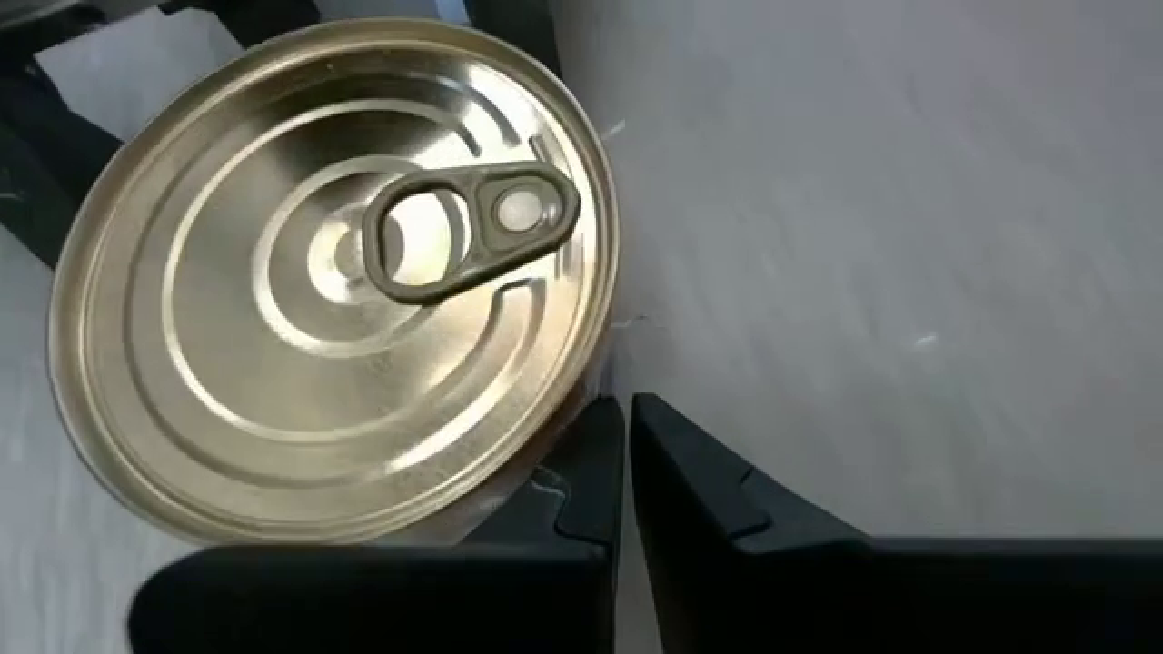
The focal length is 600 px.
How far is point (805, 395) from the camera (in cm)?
12.2
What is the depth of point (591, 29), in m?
0.163
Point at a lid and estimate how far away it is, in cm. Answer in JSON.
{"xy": [373, 166], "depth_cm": 10.2}
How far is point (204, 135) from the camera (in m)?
0.098
